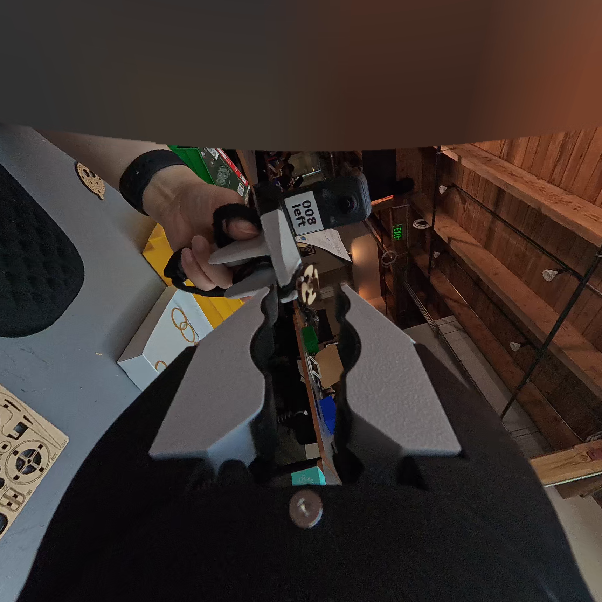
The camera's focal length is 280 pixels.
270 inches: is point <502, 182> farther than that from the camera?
no

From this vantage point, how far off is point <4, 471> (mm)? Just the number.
196

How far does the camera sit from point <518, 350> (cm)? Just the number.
388

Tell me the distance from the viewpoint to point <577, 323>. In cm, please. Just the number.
284

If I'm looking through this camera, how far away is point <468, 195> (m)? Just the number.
4.07

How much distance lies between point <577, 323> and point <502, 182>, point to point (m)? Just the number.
1.68

